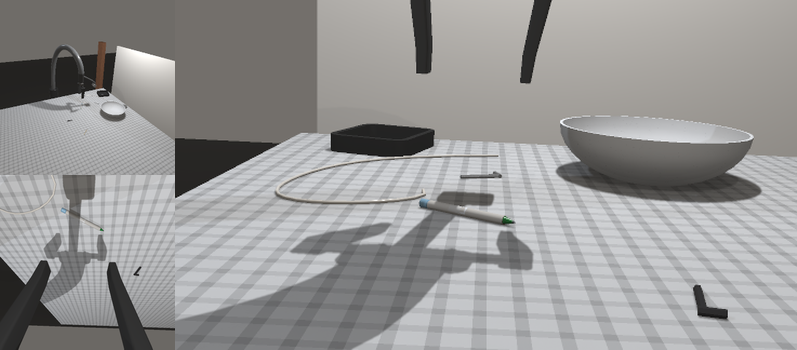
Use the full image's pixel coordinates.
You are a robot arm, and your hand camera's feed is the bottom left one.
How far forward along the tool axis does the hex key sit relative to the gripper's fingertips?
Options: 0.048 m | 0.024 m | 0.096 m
0.096 m
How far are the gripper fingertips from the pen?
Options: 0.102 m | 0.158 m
0.102 m
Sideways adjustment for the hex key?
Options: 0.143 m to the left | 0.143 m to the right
0.143 m to the right
